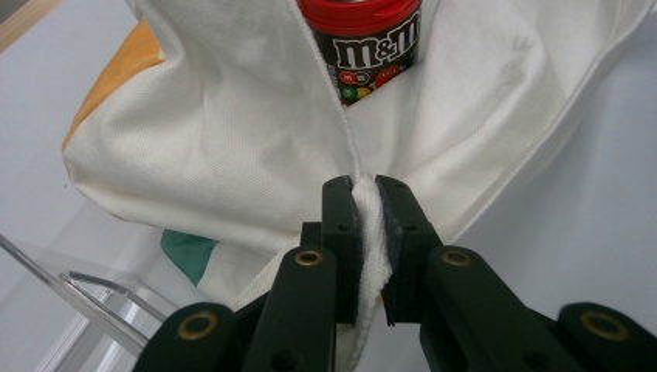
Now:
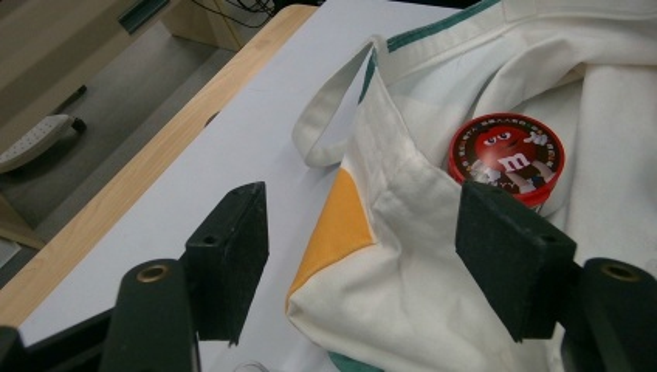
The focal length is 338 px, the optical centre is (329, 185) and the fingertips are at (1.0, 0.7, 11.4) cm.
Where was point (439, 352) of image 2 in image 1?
[247, 197]
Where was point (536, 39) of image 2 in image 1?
out of view
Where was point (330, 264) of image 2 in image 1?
[105, 97]
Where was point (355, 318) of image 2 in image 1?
[133, 163]
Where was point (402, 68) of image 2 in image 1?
out of view
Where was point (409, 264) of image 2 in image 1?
[218, 90]
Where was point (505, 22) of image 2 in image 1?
out of view
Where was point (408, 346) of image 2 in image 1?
[206, 194]
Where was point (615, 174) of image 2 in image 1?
out of view
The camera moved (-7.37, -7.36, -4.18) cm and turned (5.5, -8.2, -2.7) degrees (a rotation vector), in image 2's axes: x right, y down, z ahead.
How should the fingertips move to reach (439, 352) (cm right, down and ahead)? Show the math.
In image 1: (247, 197)
Lens distortion: small
With the camera's turn undone = (247, 197) rotated by (-5.5, 8.2, 2.7) degrees = (295, 226)
Parallax in x = 295 - 439 = -144 px
Pixels from centre = 295 - 329 = -34 px
Depth = (focal length * move right - pixels from centre * move ahead) / parallax = (338 * (-7.37) - (-34) * (-4.18)) / (-144) = (-2491.06 - 142.12) / (-144) = -2633.18 / (-144) = 18.3 cm
Right of the camera = (x - centre x) * depth / focal length = (439 - 329) * 18.3 / 338 = 6.0 cm
Down from the camera = (y - centre y) * depth / focal length = (352 - 185) * 18.3 / 338 = 9.0 cm
From the fingertips = (right, down, depth) - fingertips = (6.0, 9.0, 18.3) - (1.0, 0.7, 11.4) = (5.0, 8.3, 6.9) cm
Between the fingers? no
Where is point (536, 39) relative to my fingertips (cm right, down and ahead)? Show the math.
In image 1: out of view, so can't triangulate
Depth by eye ≈ 27.1 cm
Right of the camera ≈ 16.9 cm
Down from the camera ≈ -11.9 cm
From the fingertips = (right, down, depth) - fingertips = (16.9, -11.9, 27.1) - (1.0, 0.7, 11.4) = (15.9, -12.6, 15.7) cm
Between the fingers? no
